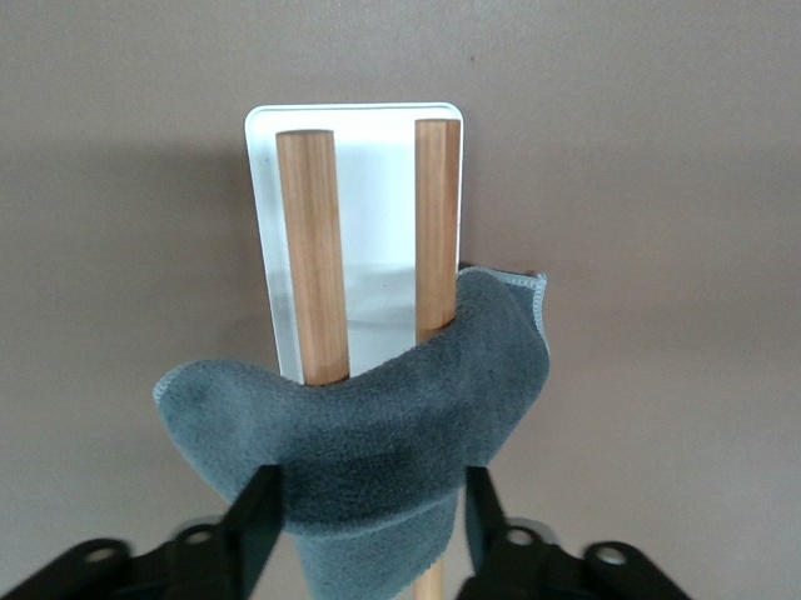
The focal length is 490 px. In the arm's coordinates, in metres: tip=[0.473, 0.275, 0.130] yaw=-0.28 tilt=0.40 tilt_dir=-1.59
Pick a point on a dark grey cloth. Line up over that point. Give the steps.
Dark grey cloth: pixel (376, 413)
Going straight down, the gripper lands at: (373, 488)
Offset right in the picture ≈ 0.003 m
Offset up in the picture ≈ 0.033 m
Picture right, in the arm's axes = (cos(yaw), sin(yaw)) = (cos(-0.28), sin(-0.28)) = (0.961, -0.276)
Picture up, in the arm's axes = (-sin(yaw), cos(yaw)) = (0.276, 0.961)
Move = offset right × picture right + offset up × picture up = 0.003 × (0.961, -0.276) + 0.033 × (0.276, 0.961) = (0.012, 0.031) m
Goal = tip + move = (0.473, 0.275) + (0.012, 0.031) = (0.485, 0.306) m
Distance to move = √(0.012² + 0.031²) = 0.033 m
Already lined up (within 0.02 m)? 0.033 ≥ 0.02, so no
